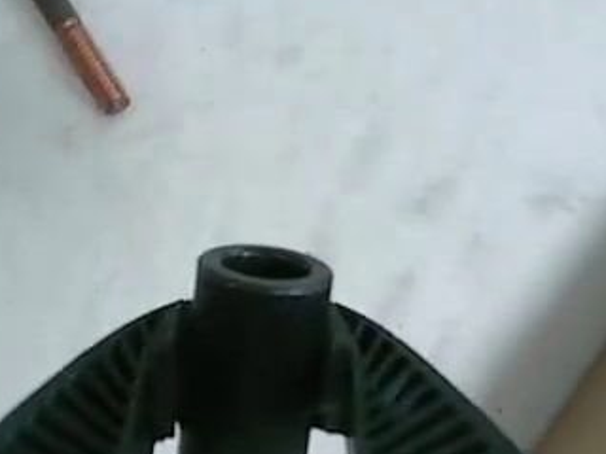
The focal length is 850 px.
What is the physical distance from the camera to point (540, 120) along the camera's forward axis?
0.289m

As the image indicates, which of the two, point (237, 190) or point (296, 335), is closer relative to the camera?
point (296, 335)

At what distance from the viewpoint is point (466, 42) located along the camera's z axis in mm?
290

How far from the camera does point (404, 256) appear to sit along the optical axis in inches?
10.50

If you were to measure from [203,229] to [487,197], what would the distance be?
0.305 feet

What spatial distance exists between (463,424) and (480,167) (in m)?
0.186

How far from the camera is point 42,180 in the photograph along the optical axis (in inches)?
9.80

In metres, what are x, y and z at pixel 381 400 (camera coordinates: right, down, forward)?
(0.010, 0.022, 0.107)

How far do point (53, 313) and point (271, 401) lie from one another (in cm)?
13.7

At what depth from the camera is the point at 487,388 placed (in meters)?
0.262

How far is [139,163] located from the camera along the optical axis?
0.840 feet

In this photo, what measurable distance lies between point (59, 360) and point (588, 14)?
214 mm

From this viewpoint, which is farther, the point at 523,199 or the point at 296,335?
the point at 523,199

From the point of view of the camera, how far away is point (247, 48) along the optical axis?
0.893 ft

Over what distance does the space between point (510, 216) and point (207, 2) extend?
12.0cm

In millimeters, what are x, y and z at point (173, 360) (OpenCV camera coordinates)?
(-19, 19, 123)

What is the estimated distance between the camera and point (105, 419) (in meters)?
0.103

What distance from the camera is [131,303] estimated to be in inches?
9.68

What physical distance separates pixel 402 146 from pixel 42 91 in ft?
0.372

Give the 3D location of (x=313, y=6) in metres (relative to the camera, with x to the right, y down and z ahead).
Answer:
(0.003, -0.073, 0.281)
